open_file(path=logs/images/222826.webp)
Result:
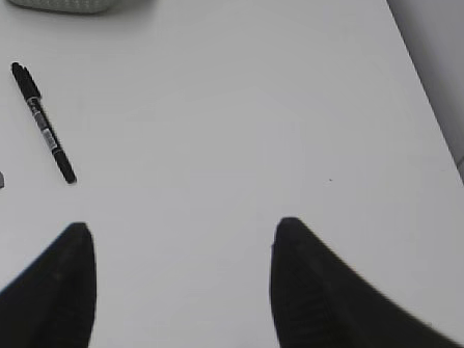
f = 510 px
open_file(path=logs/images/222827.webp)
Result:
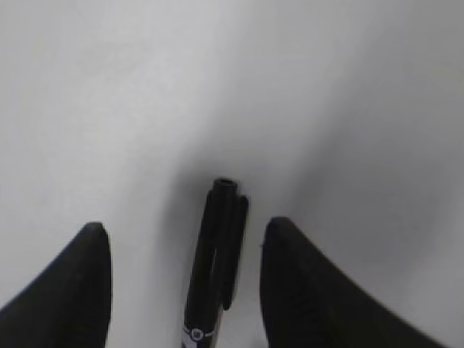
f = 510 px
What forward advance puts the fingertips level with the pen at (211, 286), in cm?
The forward offset of the pen at (211, 286) from the gripper's fingertips along the gripper's pointing direction is 2.6 centimetres.
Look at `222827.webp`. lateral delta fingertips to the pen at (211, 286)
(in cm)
The lateral offset of the pen at (211, 286) from the gripper fingertips is 0.8 centimetres to the right.
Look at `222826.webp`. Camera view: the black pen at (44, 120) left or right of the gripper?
The black pen at (44, 120) lies to the gripper's left.
